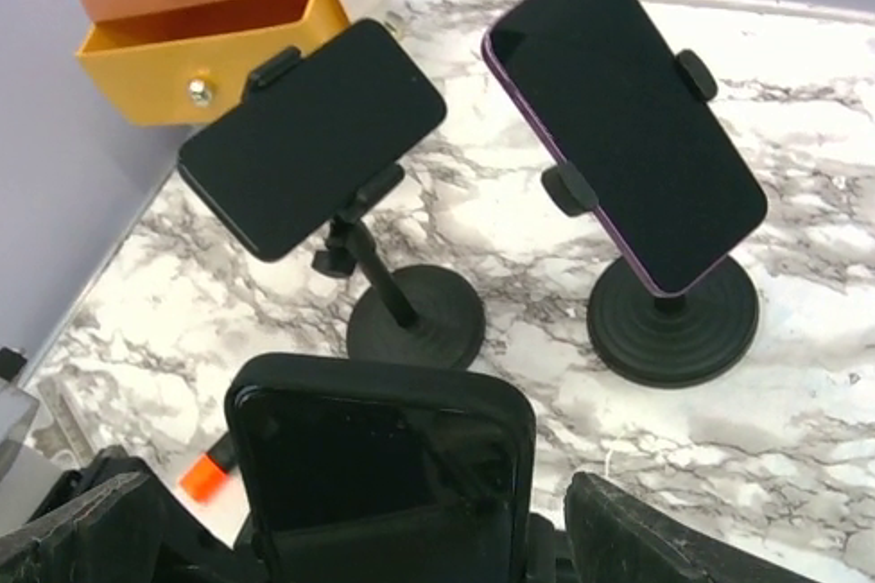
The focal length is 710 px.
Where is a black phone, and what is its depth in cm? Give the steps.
Location: (285, 160)
Opposite edges: (270, 87), (355, 189)
Apparent size = sqrt((355 - 270)**2 + (189 - 87)**2) = 133 px
Real size ~ 6.5 cm
Distance from the camera = focal length * real size / apparent size = 710 * 6.5 / 133 = 34.7 cm
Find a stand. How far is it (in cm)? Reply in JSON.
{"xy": [676, 341], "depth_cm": 47.1}
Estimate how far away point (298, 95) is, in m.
0.356
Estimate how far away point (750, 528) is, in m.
0.428
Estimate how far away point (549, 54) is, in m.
0.302
